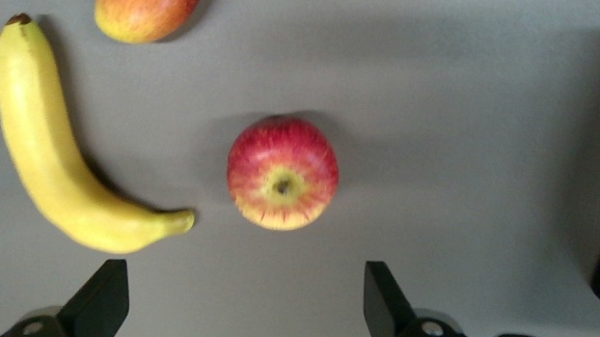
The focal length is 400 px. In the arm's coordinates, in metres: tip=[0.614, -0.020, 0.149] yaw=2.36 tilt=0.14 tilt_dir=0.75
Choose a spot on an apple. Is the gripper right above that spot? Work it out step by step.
Apple: pixel (283, 173)
Where the gripper would land: (255, 196)
Offset right in the image ≈ 0.018 m
Offset up in the image ≈ 0.015 m
Image right, in the arm's axes = (cos(yaw), sin(yaw)) = (cos(2.36), sin(2.36)) = (-0.710, 0.704)
Image up, in the arm's axes = (-sin(yaw), cos(yaw)) = (-0.704, -0.710)
Move = offset right · image right + offset up · image up = 0.018 · (-0.710, 0.704) + 0.015 · (-0.704, -0.710) = (-0.023, 0.002) m
Goal = tip + move = (0.614, -0.020) + (-0.023, 0.002) = (0.591, -0.018) m
Length of the move = √((-0.023)² + 0.002²) = 0.023 m
Lined up (within 0.02 m)? 0.023 ≥ 0.02, so no
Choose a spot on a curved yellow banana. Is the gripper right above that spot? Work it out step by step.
Curved yellow banana: pixel (50, 157)
Where the gripper would land: (255, 196)
Offset right in the image ≈ -0.143 m
Offset up in the image ≈ 0.021 m
Image right, in the arm's axes = (cos(yaw), sin(yaw)) = (cos(2.36), sin(2.36)) = (-0.710, 0.704)
Image up, in the arm's axes = (-sin(yaw), cos(yaw)) = (-0.704, -0.710)
Move = offset right · image right + offset up · image up = -0.143 · (-0.710, 0.704) + 0.021 · (-0.704, -0.710) = (0.087, -0.116) m
Goal = tip + move = (0.614, -0.020) + (0.087, -0.116) = (0.701, -0.136) m
Length of the move = √(0.087² + (-0.116)²) = 0.145 m
Lined up (within 0.02 m)? 0.145 ≥ 0.02, so no
